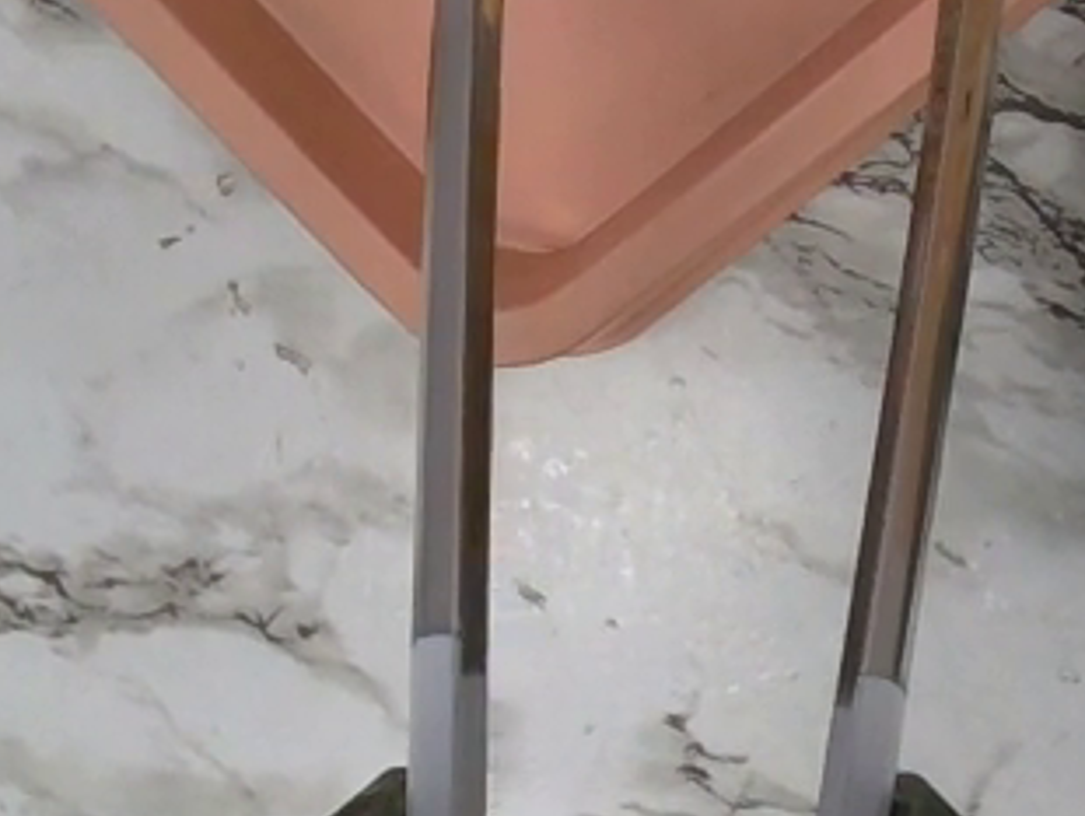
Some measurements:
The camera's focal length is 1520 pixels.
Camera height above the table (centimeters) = 23.1
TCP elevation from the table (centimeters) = 10.2
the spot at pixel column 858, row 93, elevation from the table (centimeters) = 3.8
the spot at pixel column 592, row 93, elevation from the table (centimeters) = 1.7
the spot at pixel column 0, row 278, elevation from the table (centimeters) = 0.0
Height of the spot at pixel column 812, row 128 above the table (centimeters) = 3.8
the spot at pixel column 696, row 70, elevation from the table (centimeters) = 1.7
